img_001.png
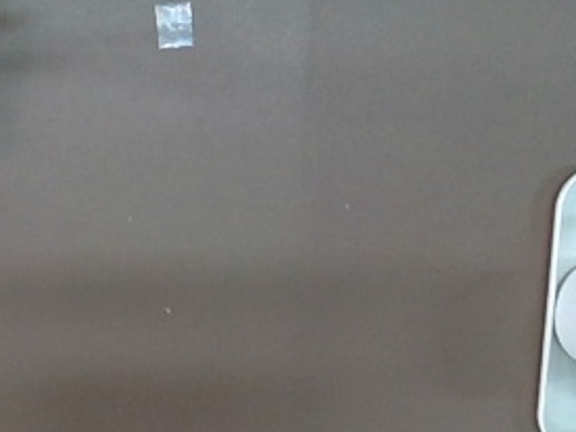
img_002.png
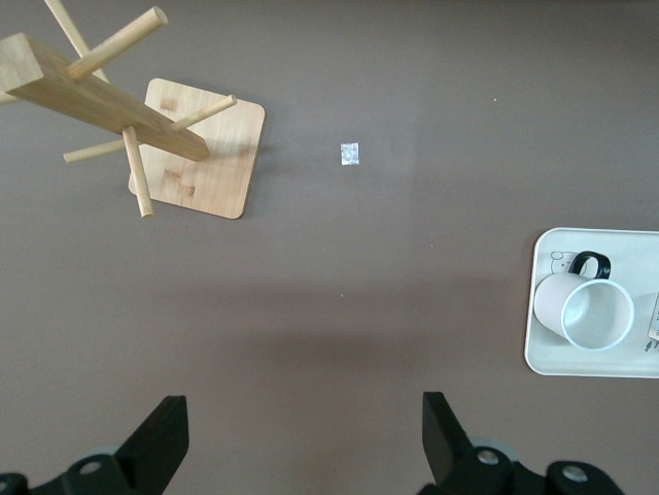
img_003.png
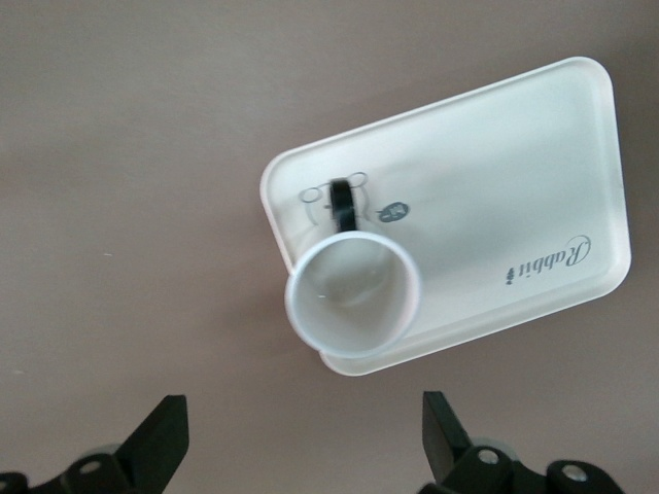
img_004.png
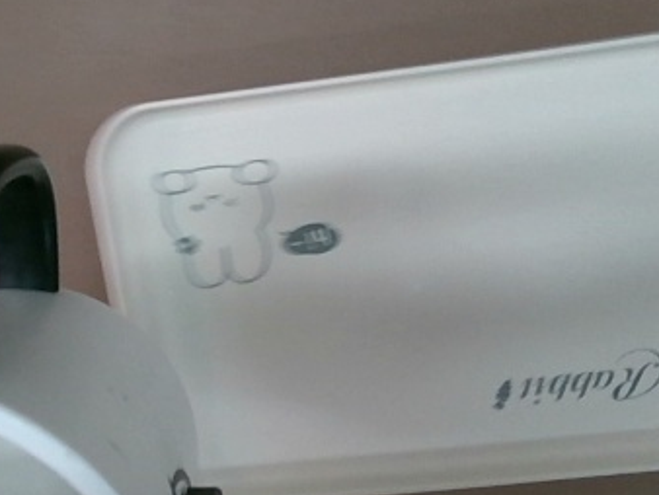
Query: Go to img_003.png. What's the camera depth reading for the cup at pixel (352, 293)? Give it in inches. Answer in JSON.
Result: {"answer_in": 14.6}
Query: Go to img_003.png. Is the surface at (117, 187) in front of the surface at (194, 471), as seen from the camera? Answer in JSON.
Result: {"answer": true}
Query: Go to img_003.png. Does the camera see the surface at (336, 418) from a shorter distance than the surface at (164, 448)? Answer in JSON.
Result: {"answer": false}
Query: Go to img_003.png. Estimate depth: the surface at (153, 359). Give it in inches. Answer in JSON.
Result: {"answer_in": 14.8}
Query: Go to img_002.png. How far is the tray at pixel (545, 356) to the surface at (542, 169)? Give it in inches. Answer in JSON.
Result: {"answer_in": 10.8}
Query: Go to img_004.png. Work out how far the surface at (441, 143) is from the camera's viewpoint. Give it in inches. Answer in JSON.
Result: {"answer_in": 14.7}
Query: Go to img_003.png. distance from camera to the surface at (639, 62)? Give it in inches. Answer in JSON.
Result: {"answer_in": 13.2}
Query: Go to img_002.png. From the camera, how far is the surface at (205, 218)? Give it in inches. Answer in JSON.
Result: {"answer_in": 22.2}
